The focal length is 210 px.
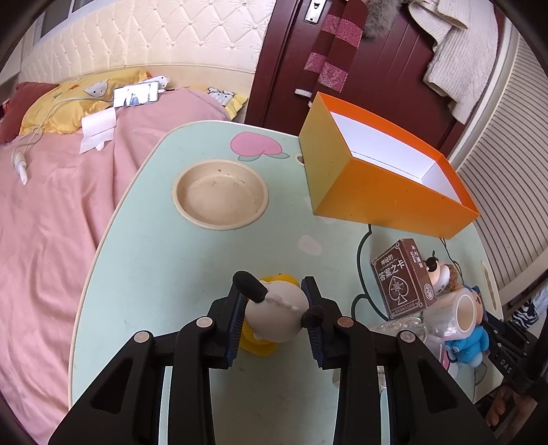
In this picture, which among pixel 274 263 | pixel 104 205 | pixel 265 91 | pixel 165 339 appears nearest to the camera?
pixel 165 339

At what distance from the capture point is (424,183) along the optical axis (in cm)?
28.5

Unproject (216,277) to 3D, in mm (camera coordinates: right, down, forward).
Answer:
(-36, 30, 128)

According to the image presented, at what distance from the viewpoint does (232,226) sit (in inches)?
5.99

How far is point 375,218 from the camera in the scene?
0.18 meters

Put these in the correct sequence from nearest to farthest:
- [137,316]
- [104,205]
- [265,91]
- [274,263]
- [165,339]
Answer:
[165,339] < [137,316] < [274,263] < [104,205] < [265,91]

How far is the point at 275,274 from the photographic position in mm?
140

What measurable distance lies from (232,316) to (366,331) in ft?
0.17

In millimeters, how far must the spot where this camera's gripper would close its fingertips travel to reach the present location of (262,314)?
45

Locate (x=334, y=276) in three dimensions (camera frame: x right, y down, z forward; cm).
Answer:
(4.6, 3.5, 15.1)

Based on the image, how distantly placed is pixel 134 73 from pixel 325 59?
2.064 feet

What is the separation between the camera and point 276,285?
0.09 metres

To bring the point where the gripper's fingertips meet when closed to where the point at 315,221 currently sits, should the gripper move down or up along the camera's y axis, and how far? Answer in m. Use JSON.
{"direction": "up", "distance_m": 0.042}

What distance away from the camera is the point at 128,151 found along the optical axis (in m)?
0.30

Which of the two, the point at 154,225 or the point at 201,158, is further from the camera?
the point at 201,158

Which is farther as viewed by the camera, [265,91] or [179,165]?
[265,91]

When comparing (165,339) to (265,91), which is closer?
(165,339)

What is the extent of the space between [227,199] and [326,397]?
17.0 centimetres

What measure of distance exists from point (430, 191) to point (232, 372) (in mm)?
200

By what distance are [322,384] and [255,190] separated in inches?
6.36

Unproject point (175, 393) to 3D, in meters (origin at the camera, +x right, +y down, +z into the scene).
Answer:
(-0.027, 0.046, 0.041)

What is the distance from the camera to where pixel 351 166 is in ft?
0.43

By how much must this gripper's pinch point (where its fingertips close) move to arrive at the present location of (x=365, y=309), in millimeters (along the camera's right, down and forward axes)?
(70, 25, 10)

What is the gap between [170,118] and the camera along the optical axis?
413 mm

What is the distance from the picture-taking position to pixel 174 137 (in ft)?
0.65

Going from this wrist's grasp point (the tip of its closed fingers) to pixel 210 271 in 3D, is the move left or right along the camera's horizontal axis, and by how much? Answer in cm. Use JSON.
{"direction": "left", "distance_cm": 3.9}

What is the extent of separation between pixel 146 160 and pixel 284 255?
155mm
